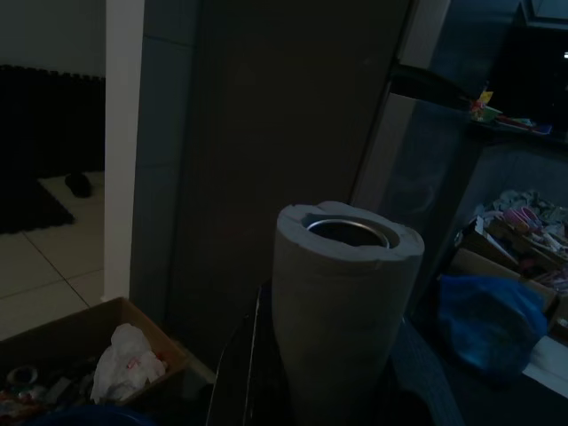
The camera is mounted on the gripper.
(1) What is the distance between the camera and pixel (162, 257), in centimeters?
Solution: 108.2
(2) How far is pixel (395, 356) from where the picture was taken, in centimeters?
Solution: 6.6
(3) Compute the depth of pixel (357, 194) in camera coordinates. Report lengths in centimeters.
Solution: 66.8
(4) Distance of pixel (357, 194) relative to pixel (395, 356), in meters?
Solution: 0.615
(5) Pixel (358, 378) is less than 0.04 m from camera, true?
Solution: no
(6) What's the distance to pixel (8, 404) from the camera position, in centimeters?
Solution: 81.8
